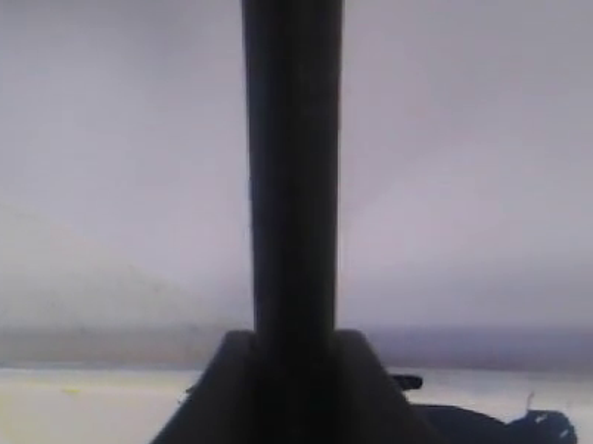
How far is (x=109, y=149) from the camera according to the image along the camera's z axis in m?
0.156

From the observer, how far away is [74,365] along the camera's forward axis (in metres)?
0.199

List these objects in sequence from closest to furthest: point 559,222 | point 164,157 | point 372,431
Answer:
1. point 372,431
2. point 559,222
3. point 164,157

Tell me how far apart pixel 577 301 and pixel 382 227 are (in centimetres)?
3.9

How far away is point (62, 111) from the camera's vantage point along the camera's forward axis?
154mm

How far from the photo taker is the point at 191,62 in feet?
0.447

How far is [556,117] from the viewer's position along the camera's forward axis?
0.391ft

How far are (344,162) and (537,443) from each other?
77 mm

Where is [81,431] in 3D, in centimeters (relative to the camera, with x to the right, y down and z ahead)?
(-6.4, 6.3, 22.2)

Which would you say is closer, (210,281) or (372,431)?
(372,431)

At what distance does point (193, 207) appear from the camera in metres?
0.158

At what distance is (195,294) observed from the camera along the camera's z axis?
0.570 ft

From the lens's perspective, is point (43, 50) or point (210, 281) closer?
point (43, 50)

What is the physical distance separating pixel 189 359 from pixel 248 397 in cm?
9.6

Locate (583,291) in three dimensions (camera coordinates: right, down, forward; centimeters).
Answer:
(5.3, 1.3, 13.7)

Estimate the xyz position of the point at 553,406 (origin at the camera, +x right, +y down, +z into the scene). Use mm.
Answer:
(49, 35, 143)

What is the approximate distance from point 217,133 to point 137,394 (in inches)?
3.61

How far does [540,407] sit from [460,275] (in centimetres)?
2.9

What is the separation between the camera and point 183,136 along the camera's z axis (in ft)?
0.483

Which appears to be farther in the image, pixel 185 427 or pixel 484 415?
pixel 484 415

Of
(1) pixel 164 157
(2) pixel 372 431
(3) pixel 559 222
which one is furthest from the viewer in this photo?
(1) pixel 164 157

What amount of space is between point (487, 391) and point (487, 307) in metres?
0.017

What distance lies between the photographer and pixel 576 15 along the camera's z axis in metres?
0.109
